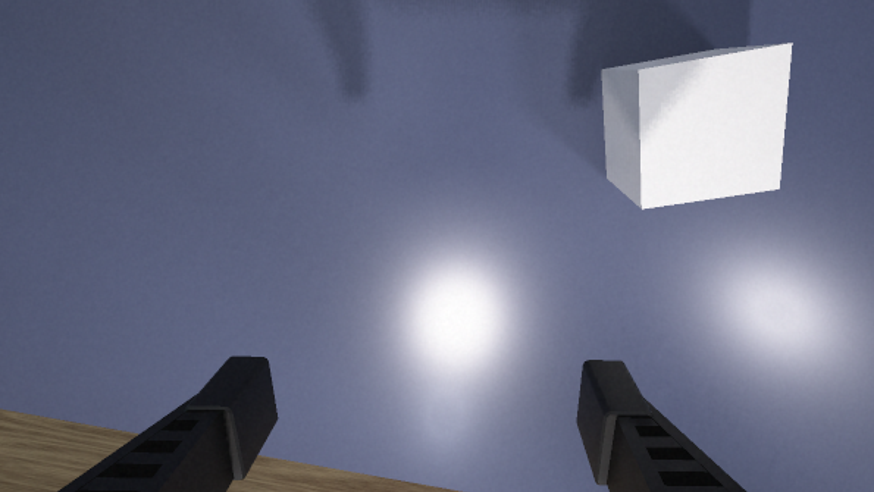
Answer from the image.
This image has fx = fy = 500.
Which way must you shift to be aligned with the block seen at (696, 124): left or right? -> right
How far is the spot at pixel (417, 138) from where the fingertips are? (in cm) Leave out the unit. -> 12.9
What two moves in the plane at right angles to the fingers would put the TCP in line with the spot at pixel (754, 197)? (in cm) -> 13.7 right, 2.5 up
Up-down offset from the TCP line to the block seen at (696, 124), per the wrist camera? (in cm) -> 5.9 up
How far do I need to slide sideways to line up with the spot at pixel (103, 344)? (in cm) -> 18.4 left
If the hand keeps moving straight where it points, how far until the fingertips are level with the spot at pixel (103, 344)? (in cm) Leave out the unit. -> 12.6
